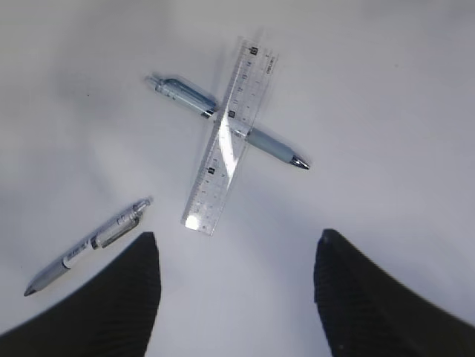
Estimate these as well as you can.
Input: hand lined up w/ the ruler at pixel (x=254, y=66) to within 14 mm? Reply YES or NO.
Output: NO
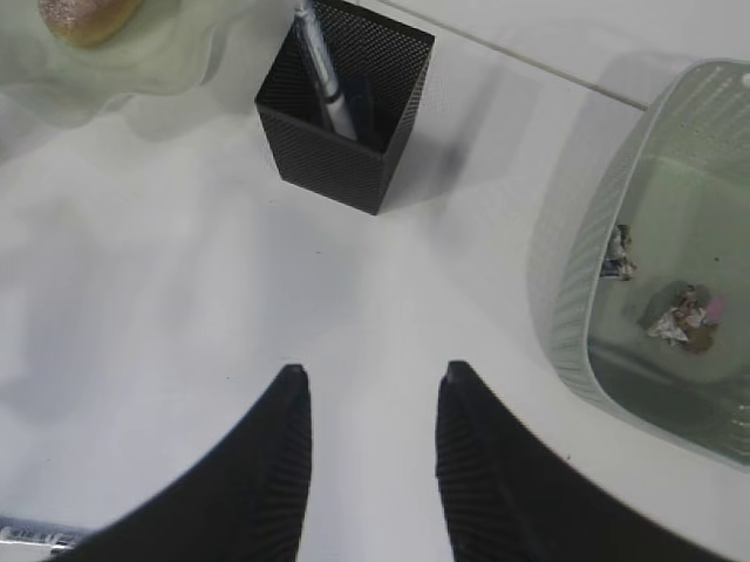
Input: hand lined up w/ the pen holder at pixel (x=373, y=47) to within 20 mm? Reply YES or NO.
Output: NO
